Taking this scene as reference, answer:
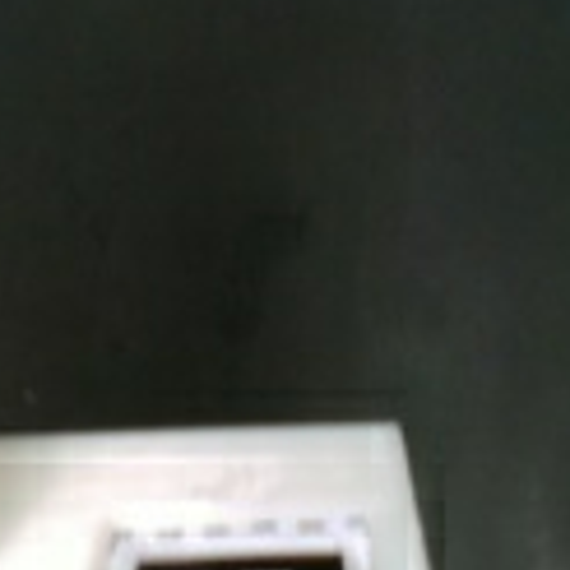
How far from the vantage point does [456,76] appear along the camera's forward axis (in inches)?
4.94

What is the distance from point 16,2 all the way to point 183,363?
44mm

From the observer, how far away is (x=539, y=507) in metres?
0.14

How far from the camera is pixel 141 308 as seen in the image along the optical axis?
5.20 inches

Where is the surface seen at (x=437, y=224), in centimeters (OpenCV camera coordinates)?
(2.7, -0.6, 13.0)

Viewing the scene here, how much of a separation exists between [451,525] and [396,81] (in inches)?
1.98

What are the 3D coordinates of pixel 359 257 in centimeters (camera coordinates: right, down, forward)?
(1.3, -0.3, 13.1)

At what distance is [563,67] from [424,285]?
3.1 centimetres

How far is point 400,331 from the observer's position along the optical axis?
13.4cm

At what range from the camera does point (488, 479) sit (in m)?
0.14

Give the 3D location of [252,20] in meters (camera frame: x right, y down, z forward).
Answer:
(-0.005, -0.025, 0.124)

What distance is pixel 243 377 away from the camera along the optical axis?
135 millimetres

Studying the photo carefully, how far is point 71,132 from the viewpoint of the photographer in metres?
0.13

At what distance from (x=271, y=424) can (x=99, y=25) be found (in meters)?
0.05

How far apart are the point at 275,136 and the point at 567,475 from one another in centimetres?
6.7

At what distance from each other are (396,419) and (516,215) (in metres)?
0.03

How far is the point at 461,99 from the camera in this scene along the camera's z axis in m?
0.13

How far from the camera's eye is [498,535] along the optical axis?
5.56 inches
